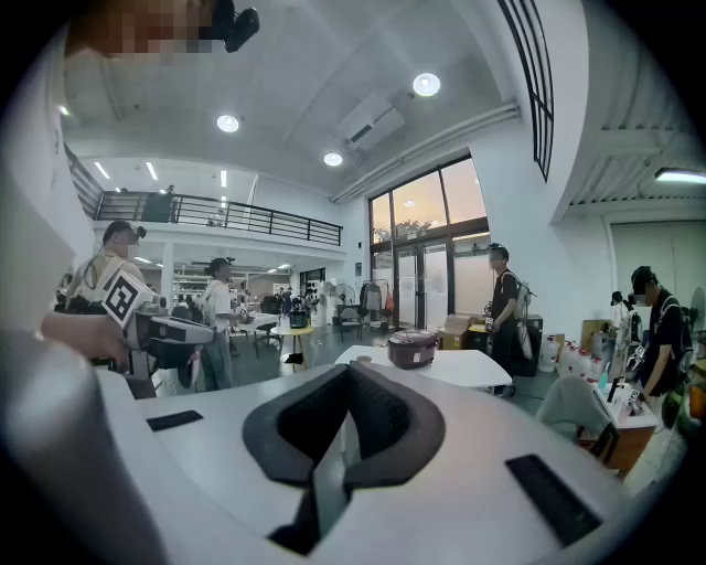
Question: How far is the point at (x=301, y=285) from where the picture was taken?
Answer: Around 637.6cm.

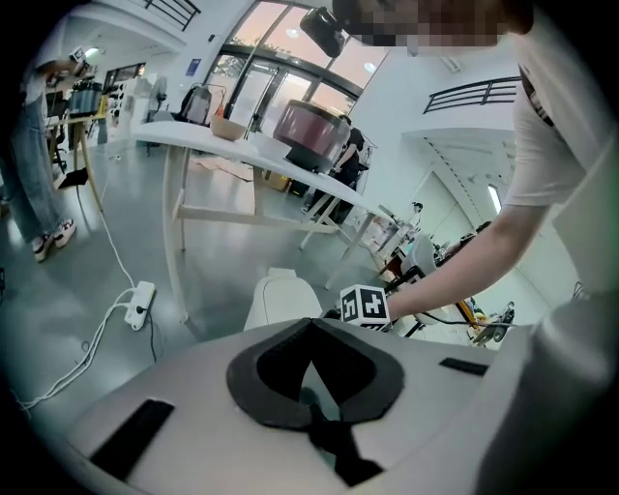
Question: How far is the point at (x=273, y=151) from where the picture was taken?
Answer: Around 30.2cm.

